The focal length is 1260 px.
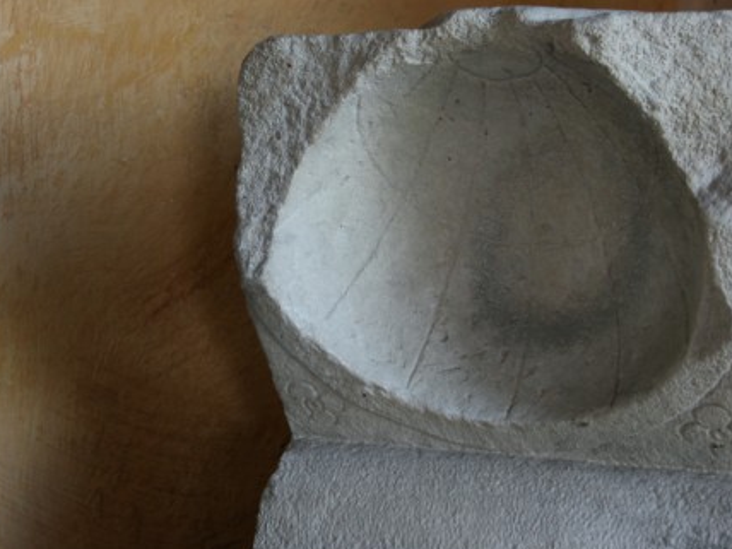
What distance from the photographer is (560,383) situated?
1.31m

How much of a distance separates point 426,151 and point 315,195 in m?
0.13

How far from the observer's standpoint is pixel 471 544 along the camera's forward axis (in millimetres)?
1229

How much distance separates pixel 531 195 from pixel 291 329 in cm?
30

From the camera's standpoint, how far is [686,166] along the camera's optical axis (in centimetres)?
115

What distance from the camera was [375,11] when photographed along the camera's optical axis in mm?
1722

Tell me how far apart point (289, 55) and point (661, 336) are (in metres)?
0.46

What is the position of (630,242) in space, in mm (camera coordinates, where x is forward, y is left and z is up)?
(1305, -269, 33)

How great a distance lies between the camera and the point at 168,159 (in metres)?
1.66

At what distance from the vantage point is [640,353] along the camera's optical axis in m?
1.27

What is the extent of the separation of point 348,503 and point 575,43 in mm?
505

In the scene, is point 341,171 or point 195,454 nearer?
point 341,171

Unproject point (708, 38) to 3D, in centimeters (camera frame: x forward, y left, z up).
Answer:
(114, -30, 21)

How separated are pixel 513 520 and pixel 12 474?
2.37 feet

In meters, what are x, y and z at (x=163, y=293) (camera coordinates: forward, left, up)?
(1.66, 0.27, -0.02)

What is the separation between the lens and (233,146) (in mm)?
1661

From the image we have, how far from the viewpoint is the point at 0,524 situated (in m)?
1.63

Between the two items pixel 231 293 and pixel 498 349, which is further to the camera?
pixel 231 293

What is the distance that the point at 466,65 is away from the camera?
4.19 feet

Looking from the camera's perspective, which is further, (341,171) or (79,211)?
(79,211)

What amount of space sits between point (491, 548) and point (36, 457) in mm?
692
